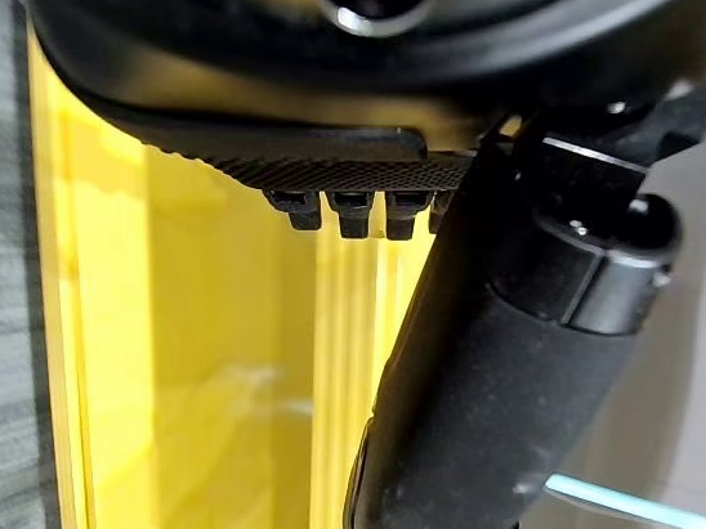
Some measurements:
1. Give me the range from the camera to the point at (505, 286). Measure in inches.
about 2.3 in
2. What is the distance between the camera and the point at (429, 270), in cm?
about 7.0 cm
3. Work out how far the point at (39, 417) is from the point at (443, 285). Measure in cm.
about 70.1 cm
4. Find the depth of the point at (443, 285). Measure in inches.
about 2.6 in
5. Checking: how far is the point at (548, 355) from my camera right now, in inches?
about 2.4 in
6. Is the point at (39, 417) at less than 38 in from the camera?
yes
